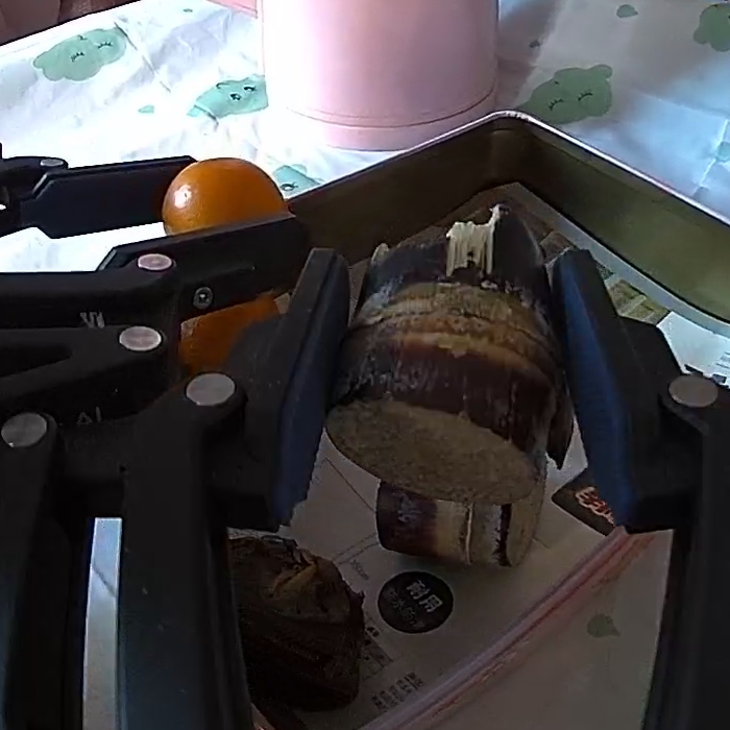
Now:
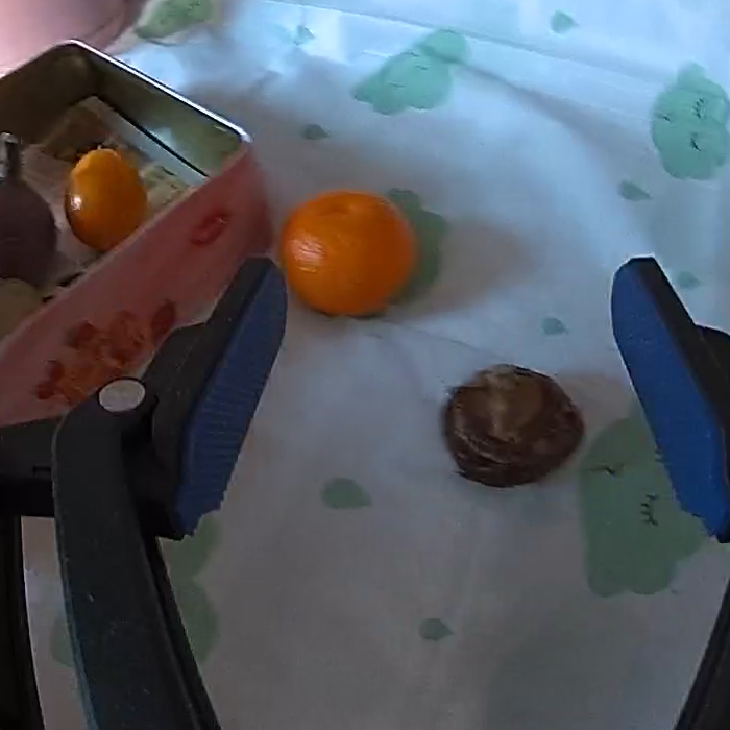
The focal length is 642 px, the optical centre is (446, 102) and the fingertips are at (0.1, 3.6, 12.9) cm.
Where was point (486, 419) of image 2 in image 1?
out of view
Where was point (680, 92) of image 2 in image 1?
out of view
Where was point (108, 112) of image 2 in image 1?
[540, 204]
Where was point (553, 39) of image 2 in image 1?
out of view
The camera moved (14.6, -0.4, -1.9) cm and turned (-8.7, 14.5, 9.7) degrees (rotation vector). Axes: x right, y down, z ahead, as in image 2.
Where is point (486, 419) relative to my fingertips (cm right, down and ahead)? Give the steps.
In image 1: out of view, so can't triangulate
Depth by eye ≈ 16.4 cm
Right of the camera ≈ 1.1 cm
Down from the camera ≈ 8.9 cm
From the fingertips = (right, down, depth) − fingertips = (1.1, 8.9, 16.4) − (0.1, 3.6, 12.9) = (1.0, 5.3, 3.5) cm
Would the fingertips close on that exact spot? no
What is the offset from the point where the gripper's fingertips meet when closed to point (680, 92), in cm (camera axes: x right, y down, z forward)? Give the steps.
In image 1: out of view, so can't triangulate
Depth by eye ≈ 31.4 cm
Right of the camera ≈ 12.0 cm
Down from the camera ≈ -0.5 cm
From the fingertips = (right, down, depth) − fingertips = (12.0, -0.5, 31.4) − (0.1, 3.6, 12.9) = (11.9, -4.1, 18.5) cm
Would the fingertips close on that exact spot? no
